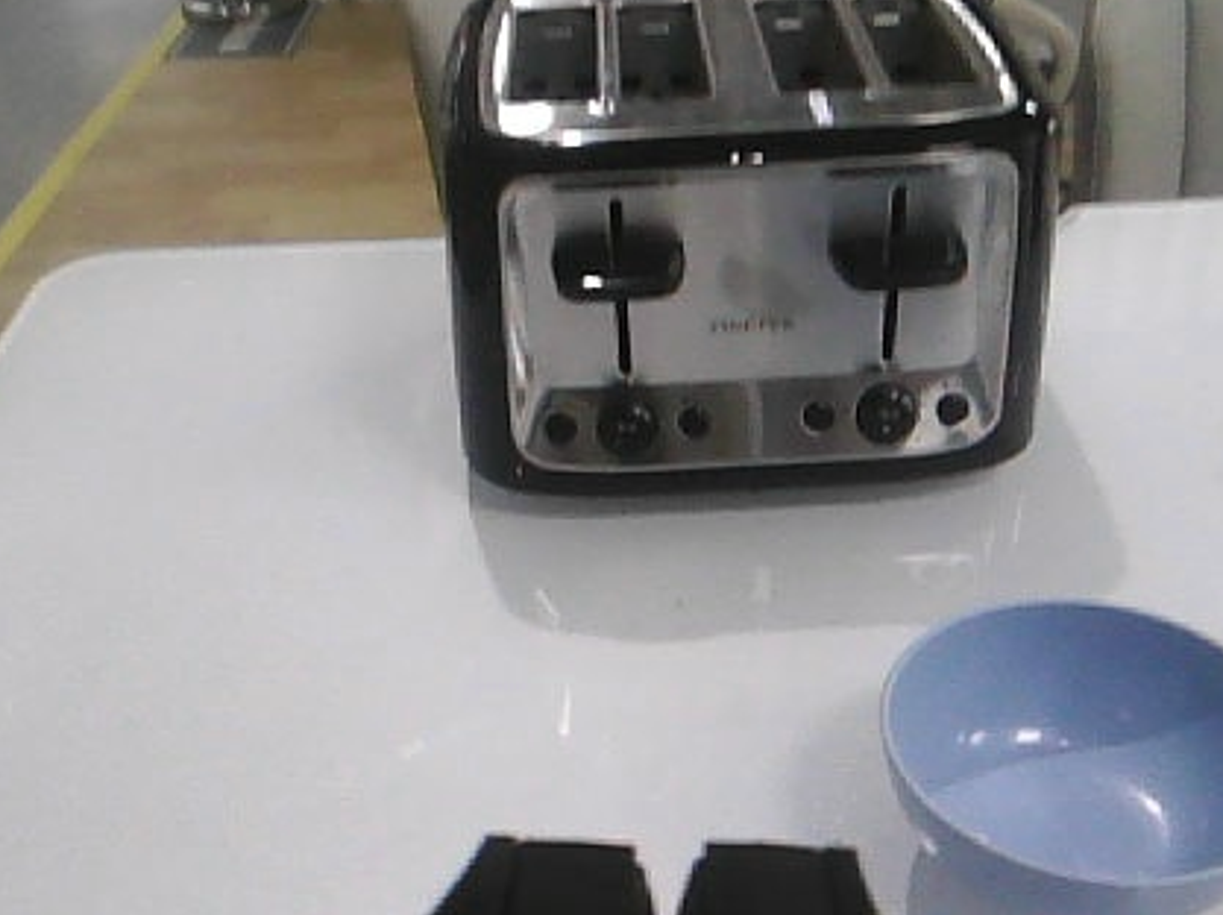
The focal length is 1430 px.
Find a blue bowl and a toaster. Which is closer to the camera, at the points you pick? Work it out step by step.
Blue bowl: pixel (1095, 758), depth ≈ 52.2 cm
Toaster: pixel (749, 206), depth ≈ 58.6 cm
Compare the depths: 52.2 < 58.6
Closer to the camera: blue bowl
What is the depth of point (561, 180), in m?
0.574
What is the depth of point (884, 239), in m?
0.594
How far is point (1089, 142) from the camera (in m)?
1.313
